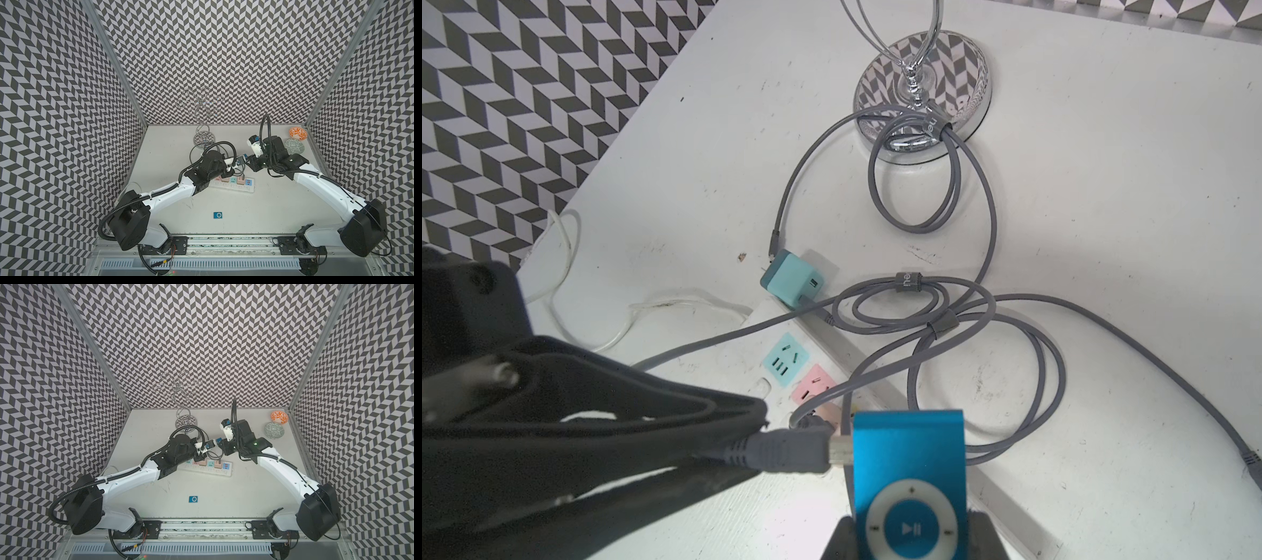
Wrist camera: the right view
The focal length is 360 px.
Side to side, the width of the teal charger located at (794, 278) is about five centimetres.
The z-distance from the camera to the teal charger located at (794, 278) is thirty-three centimetres.
